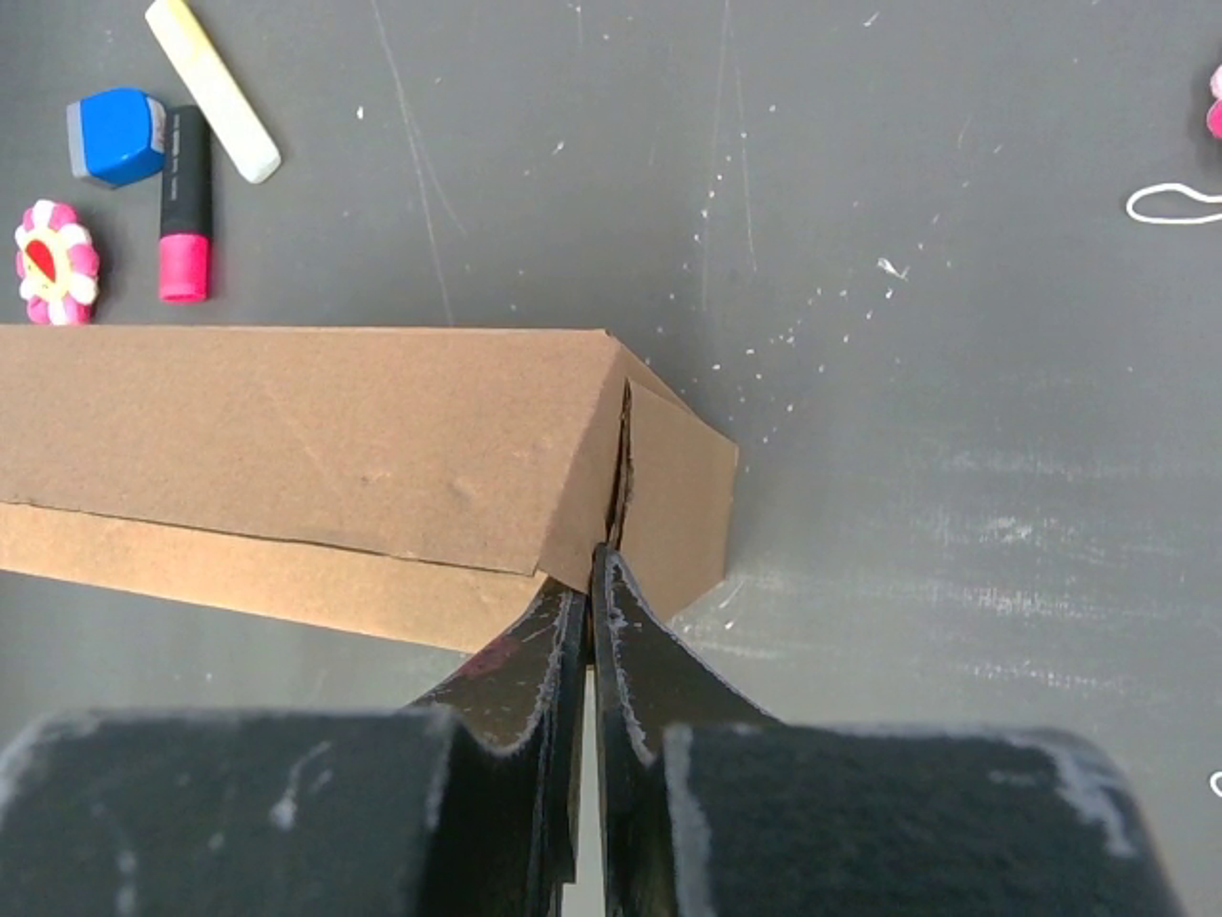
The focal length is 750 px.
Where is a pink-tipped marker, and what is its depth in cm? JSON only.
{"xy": [188, 142], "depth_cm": 39.7}
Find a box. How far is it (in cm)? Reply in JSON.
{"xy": [384, 482], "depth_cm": 15.1}
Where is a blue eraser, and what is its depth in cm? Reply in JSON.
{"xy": [117, 125], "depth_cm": 40.0}
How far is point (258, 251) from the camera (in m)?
0.397
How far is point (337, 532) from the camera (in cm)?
15.0
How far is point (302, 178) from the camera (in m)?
0.390
